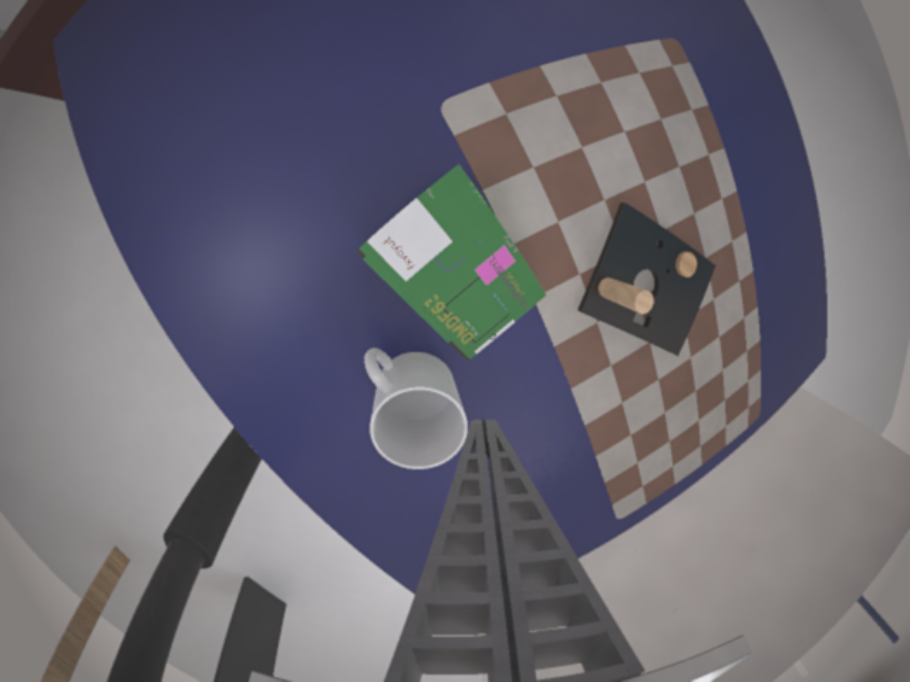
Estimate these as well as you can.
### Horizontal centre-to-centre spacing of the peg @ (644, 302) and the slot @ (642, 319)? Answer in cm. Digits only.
6.1

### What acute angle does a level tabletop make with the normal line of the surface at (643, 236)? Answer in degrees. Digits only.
90

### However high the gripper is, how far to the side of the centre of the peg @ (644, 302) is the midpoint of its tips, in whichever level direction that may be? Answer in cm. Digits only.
16.7

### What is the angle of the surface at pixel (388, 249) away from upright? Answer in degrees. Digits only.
71

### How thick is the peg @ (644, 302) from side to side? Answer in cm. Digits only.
2.0

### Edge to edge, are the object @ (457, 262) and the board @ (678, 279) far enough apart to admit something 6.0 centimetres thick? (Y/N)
N

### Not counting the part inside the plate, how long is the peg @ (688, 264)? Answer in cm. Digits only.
0.6

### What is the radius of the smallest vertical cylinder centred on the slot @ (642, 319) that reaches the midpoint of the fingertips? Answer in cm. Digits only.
21.6

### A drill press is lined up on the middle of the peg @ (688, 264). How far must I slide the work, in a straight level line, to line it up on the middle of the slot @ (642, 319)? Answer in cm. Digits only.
8.3

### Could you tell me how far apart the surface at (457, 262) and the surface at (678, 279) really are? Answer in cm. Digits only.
25.3

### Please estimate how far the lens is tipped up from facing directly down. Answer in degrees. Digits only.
20

